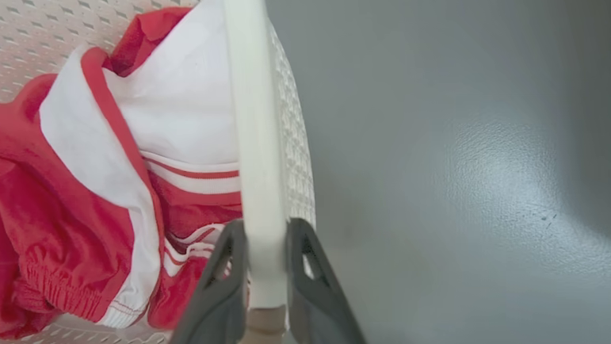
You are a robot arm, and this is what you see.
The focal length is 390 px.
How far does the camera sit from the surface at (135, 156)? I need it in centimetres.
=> 18.1cm
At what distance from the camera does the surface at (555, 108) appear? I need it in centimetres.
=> 32.6cm
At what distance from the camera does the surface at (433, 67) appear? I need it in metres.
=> 0.349m
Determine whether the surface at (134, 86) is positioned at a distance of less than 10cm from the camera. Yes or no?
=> no
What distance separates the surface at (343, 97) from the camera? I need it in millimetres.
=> 366mm
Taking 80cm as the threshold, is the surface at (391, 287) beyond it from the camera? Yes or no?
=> no
